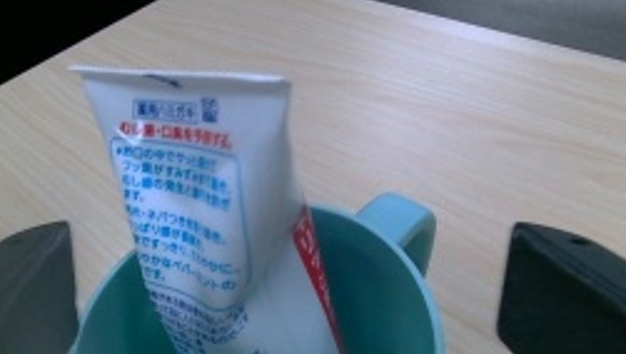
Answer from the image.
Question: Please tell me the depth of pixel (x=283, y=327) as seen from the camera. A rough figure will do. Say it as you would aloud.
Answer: Four inches

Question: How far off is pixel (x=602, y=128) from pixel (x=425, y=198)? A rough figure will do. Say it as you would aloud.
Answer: Four inches

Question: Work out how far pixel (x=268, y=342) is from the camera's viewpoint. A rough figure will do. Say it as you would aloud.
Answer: Four inches

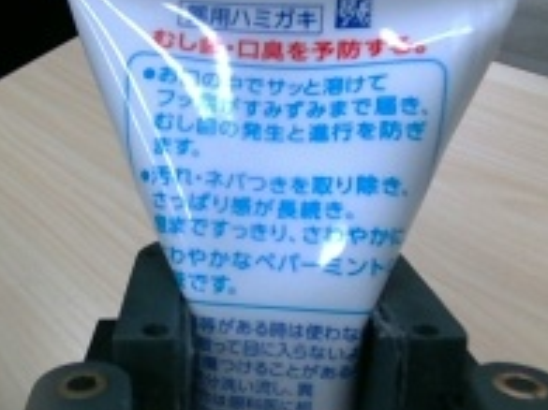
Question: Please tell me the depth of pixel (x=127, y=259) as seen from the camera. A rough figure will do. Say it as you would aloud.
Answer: Twelve inches

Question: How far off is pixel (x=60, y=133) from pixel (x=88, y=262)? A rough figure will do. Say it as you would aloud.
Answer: Five inches

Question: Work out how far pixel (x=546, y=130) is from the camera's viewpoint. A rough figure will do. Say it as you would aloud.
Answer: Fourteen inches

